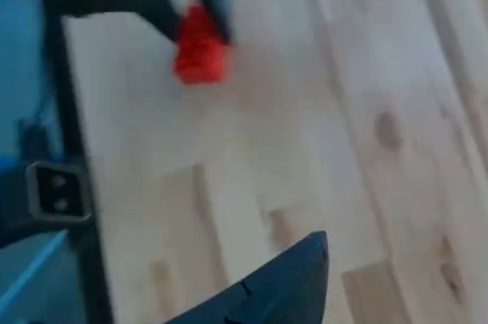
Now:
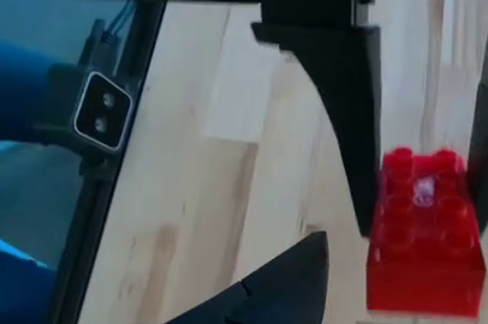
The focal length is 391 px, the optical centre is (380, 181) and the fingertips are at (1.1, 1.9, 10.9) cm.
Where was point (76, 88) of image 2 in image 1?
[24, 184]
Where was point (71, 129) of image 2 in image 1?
[38, 215]
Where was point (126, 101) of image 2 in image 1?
[75, 177]
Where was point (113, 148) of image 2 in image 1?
[83, 218]
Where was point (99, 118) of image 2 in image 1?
[59, 199]
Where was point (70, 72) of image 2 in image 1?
[13, 174]
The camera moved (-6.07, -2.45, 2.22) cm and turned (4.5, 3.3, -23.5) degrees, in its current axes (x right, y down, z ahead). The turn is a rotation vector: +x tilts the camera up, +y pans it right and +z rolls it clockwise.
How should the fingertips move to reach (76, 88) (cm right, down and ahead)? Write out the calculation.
Same point in image 1: (24, 184)
Lens distortion: small
Without the rotation = (24, 184) rotated by (-4.5, -3.3, 23.5) degrees = (9, 61)
Disparity in x = 9 − 76 = -67 px
Pixels from centre = 9 − 380 = -371 px
Depth = (focal length × move right − pixels from centre × move ahead) ÷ disparity = (391 × (-6.07) − (-371) × 2.22) ÷ (-67) = (-2373.37 − (-823.62)) ÷ (-67) = -1549.75 ÷ (-67) = 23.1 cm
Right of the camera ≈ -18.3 cm
Down from the camera ≈ -5.6 cm
Offset = (right, down, depth) − fingertips = (-18.3, -5.6, 23.1) − (1.1, 1.9, 10.9) = (-19.4, -7.5, 12.2) cm
Is that point where the fingertips would close? no
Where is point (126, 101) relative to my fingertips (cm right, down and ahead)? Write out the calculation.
Same point in image 1: (75, 177)
Lens distortion: small
Without the rotation = (75, 177) rotated by (-4.5, -3.3, 23.5) degrees = (63, 77)
Disparity in x = 63 − 126 = -63 px
Pixels from centre = 63 − 380 = -317 px
Depth = (focal length × move right − pixels from centre × move ahead) ÷ disparity = (391 × (-6.07) − (-317) × 2.22) ÷ (-63) = (-2373.37 − (-703.74)) ÷ (-63) = -1669.63 ÷ (-63) = 26.5 cm
Right of the camera ≈ -17.4 cm
Down from the camera ≈ -5.5 cm
Offset = (right, down, depth) − fingertips = (-17.4, -5.5, 26.5) − (1.1, 1.9, 10.9) = (-18.5, -7.4, 15.6) cm
Is that point where the fingertips would close? no
